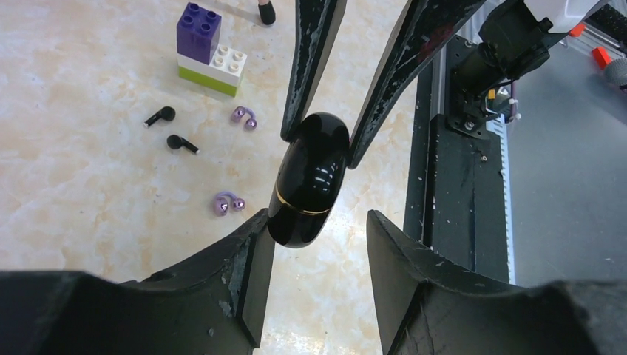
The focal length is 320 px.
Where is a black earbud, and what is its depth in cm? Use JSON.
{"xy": [177, 142], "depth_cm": 31.6}
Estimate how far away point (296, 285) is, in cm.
31.6
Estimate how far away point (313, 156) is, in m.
0.108
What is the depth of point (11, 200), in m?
0.261
